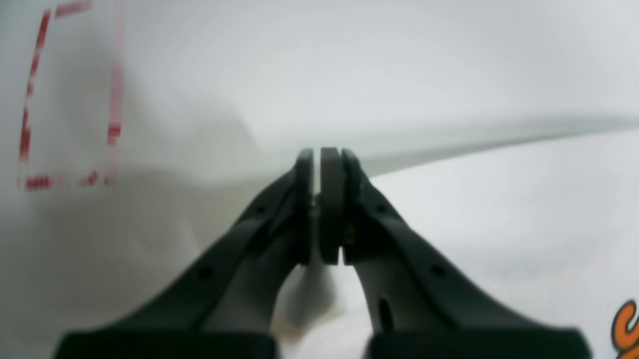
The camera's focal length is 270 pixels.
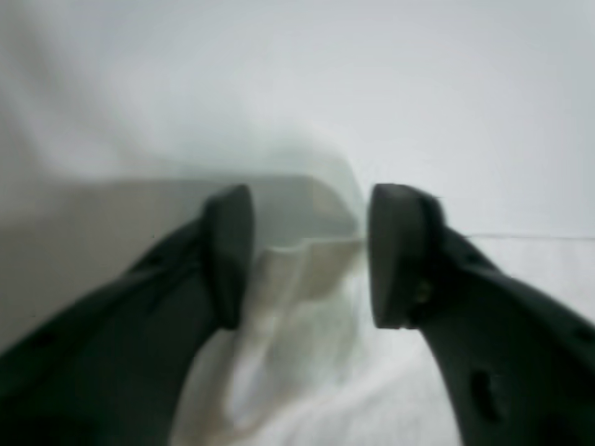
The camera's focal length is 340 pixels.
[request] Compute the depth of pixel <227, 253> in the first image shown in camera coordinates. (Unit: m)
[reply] 0.068
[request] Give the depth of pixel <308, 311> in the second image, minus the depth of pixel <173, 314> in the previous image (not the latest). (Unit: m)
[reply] 0.075
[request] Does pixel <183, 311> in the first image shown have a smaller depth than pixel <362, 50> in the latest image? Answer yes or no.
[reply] yes
